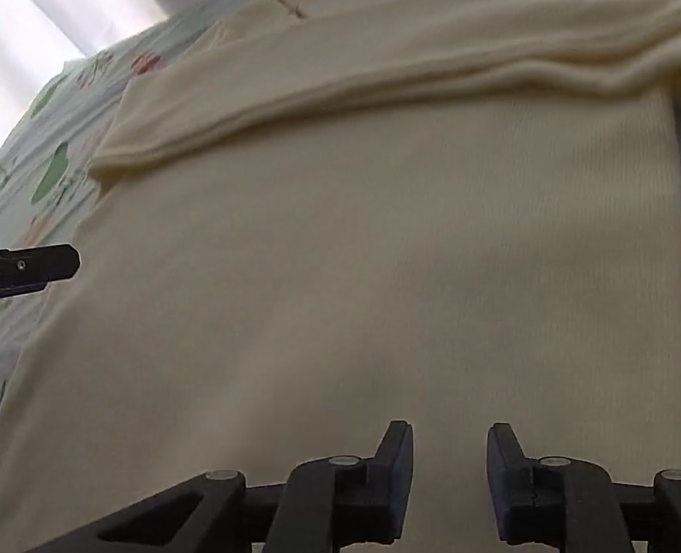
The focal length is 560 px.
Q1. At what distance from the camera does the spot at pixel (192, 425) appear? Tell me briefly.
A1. 227 millimetres or so.

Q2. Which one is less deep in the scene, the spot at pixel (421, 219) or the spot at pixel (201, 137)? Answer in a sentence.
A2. The nearer one is the spot at pixel (421, 219).

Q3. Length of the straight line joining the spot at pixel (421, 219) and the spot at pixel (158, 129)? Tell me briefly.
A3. Best guess: 249 millimetres.

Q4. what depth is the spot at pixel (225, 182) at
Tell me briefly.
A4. 319 millimetres, roughly.

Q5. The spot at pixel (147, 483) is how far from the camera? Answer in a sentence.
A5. It's about 222 millimetres away.

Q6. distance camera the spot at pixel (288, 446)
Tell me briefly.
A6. Close to 195 millimetres.

